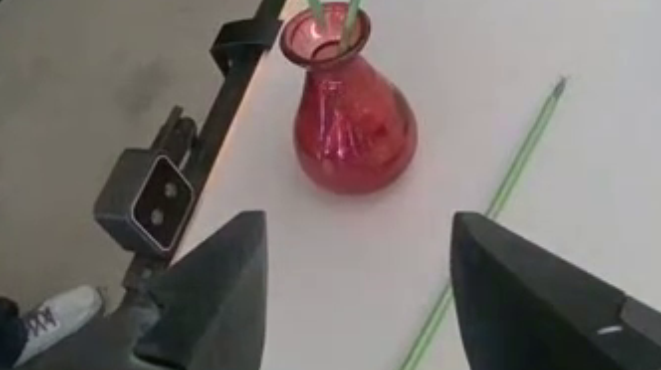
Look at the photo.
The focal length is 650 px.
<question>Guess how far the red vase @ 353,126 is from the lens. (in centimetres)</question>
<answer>33.3 centimetres.</answer>
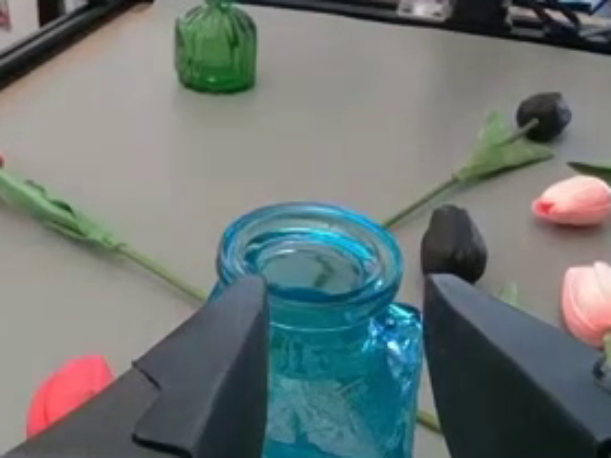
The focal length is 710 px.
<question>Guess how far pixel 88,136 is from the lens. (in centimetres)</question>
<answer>49.1 centimetres.</answer>
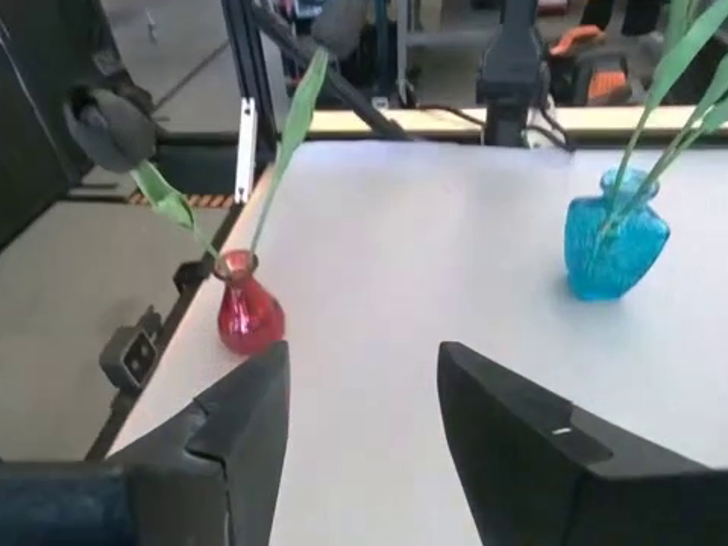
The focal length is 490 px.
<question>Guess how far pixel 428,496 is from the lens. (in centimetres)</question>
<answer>38.4 centimetres.</answer>
